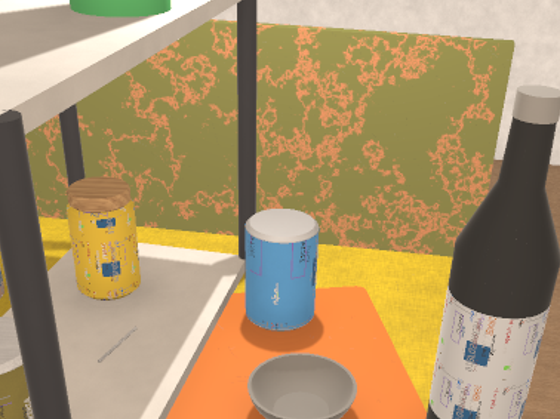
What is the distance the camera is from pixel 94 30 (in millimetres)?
514

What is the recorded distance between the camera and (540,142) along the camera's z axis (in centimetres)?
47.7

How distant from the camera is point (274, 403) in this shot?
63.7cm

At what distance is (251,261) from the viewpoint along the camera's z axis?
0.729 meters

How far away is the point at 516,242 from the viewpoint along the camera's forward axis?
0.491 meters

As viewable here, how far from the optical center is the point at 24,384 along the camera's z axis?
1.647 ft

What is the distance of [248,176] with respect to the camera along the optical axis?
81.8 centimetres

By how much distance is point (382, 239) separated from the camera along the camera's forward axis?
1082 millimetres

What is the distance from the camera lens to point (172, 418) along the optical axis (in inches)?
24.50

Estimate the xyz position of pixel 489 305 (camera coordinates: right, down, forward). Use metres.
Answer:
(0.149, 0.068, 0.506)
